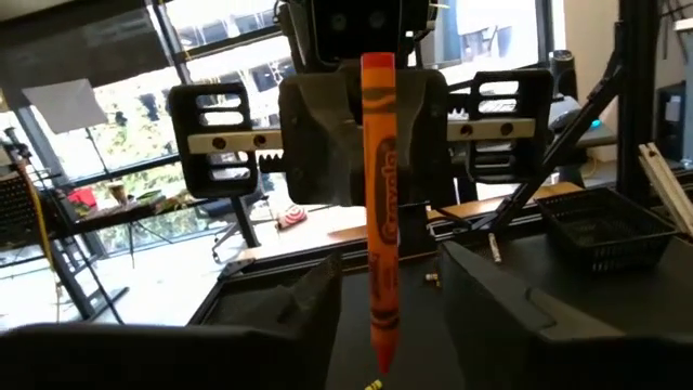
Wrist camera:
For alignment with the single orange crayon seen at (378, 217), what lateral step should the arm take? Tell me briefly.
Close to 2 mm left.

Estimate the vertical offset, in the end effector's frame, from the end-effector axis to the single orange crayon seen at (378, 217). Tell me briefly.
Should be 18 mm up.

